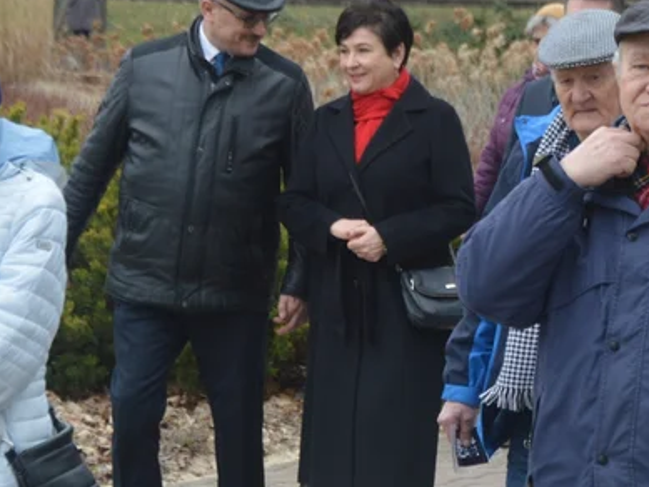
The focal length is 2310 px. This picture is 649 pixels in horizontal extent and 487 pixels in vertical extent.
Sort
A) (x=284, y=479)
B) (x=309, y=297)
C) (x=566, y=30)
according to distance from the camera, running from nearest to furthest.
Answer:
(x=566, y=30), (x=309, y=297), (x=284, y=479)

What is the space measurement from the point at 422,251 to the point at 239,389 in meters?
0.90

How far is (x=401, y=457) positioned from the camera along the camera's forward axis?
7.97 meters

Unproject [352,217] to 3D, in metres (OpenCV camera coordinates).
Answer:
(0.10, -0.09, 8.06)

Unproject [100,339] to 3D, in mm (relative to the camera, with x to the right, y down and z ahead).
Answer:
(-1087, 467, 11332)

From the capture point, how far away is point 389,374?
315 inches

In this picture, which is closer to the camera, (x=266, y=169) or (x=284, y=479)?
(x=266, y=169)

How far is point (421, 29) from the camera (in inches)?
1014

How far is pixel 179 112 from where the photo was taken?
27.0 feet

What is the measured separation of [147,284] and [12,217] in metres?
3.29

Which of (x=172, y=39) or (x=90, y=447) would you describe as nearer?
(x=172, y=39)

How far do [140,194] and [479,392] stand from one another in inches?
109

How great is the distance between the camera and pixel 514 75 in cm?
1714

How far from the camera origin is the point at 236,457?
8.36 m

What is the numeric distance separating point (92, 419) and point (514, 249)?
688cm

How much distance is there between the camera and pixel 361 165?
8.08 meters

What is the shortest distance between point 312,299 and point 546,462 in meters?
3.67

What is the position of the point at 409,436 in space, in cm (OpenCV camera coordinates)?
(29, 67, 798)

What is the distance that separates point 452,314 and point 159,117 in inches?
50.4

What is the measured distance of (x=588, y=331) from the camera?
14.8ft

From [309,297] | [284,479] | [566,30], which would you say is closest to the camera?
[566,30]

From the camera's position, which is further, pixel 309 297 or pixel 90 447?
pixel 90 447

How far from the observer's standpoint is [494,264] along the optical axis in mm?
4543
